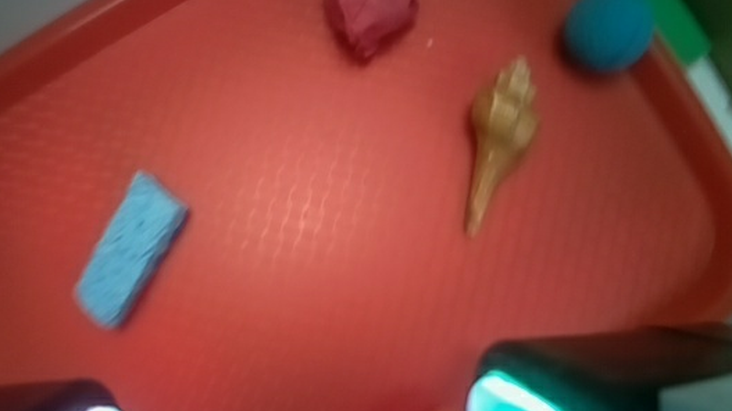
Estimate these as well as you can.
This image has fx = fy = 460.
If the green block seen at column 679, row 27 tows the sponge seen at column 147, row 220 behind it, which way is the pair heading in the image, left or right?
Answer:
right
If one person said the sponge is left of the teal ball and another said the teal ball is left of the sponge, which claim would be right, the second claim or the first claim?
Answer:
the first claim
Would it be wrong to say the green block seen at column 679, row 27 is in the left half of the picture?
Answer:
yes
